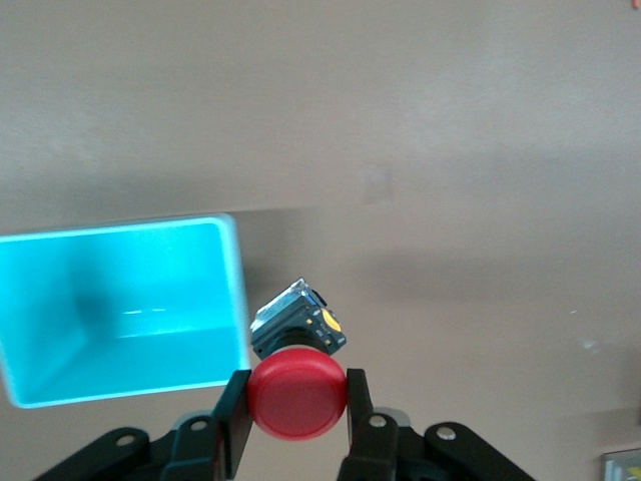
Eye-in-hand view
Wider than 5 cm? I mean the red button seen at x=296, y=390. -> Nope.
